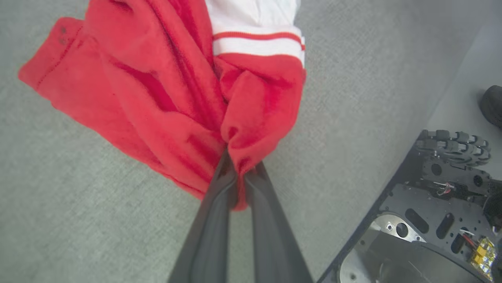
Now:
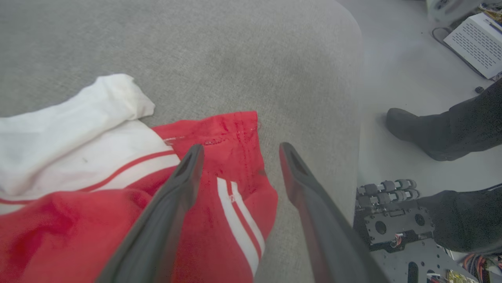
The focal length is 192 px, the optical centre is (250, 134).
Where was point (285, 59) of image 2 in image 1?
out of view
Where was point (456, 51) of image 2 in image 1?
out of view
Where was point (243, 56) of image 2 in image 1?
out of view
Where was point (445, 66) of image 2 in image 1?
out of view
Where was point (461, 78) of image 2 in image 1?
out of view
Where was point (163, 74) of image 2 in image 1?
out of view
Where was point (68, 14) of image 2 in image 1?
out of view
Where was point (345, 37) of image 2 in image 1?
out of view
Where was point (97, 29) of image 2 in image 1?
out of view
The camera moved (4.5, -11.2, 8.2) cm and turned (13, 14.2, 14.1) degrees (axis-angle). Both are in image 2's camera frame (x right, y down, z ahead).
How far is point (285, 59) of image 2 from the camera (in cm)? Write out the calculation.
In image 1: out of view, so can't triangulate
Depth ≈ 22.0 cm
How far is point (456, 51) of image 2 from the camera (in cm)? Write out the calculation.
In image 1: out of view, so can't triangulate
Depth ≈ 131.7 cm
